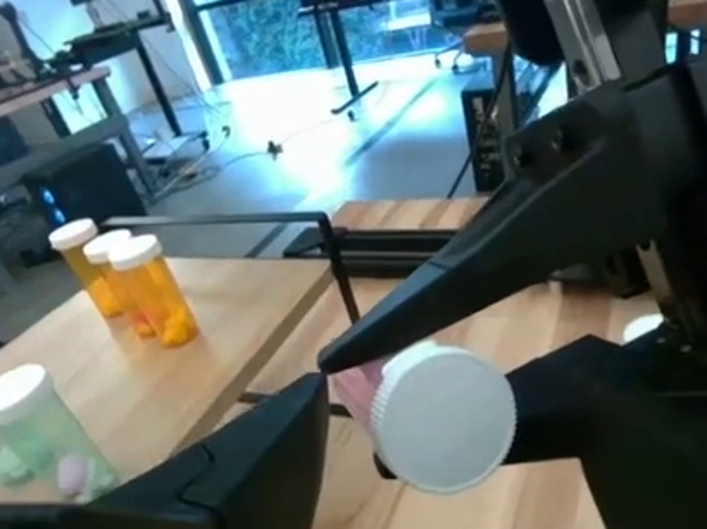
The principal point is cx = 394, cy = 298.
> Could you estimate the x, y, z coordinates of the bottle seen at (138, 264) relative to the camera? I'd like them in centimetres, and the axes are x right, y down, z forward.
-13.5, -1.8, 29.3
